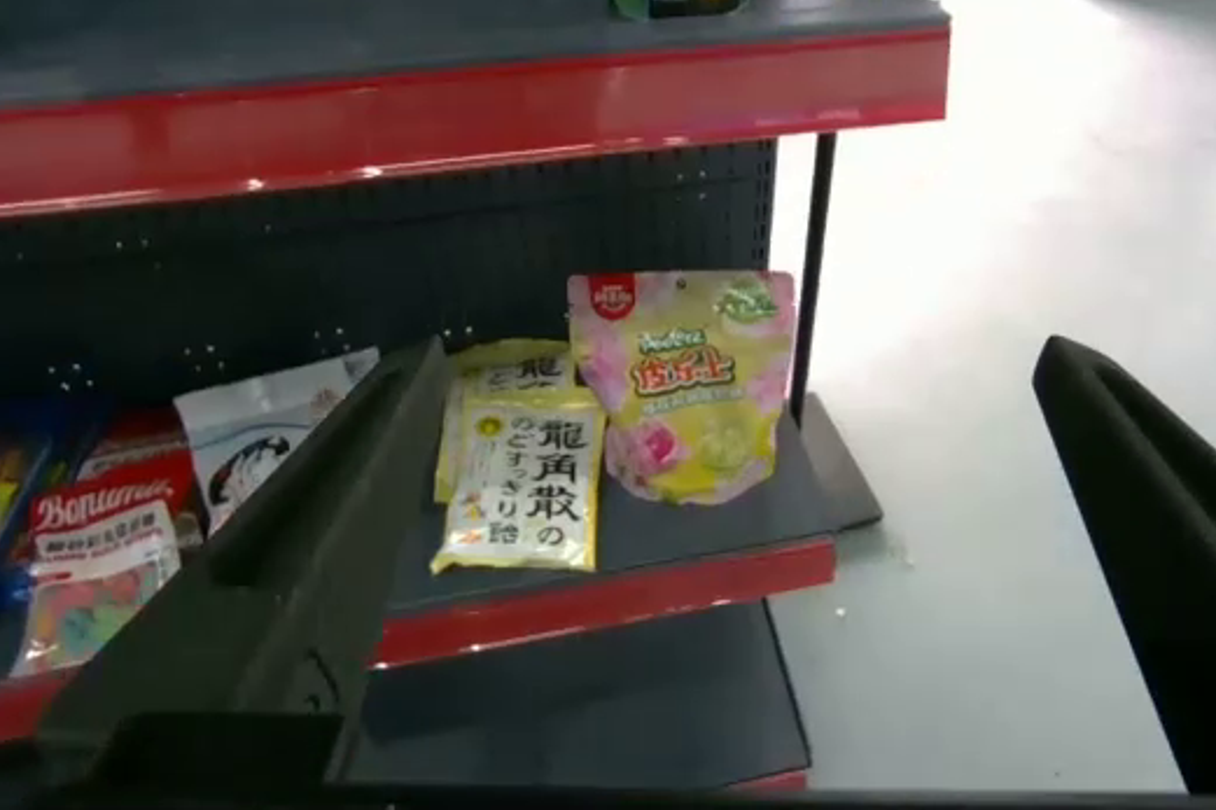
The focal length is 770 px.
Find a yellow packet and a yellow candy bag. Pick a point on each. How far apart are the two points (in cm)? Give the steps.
Yellow packet: pixel (523, 507), depth ≈ 64.1 cm
Yellow candy bag: pixel (685, 334), depth ≈ 58.6 cm
Gap across the image ≈ 19.5 cm
Depth gap = 64.1 − 58.6 = 5.5 cm
Total distance = √(gap across the image² + depth gap²) = √(19.5² + 5.5²) = 20.3 cm
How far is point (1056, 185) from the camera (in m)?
1.93
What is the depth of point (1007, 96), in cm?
224.7
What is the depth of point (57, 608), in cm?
58.3
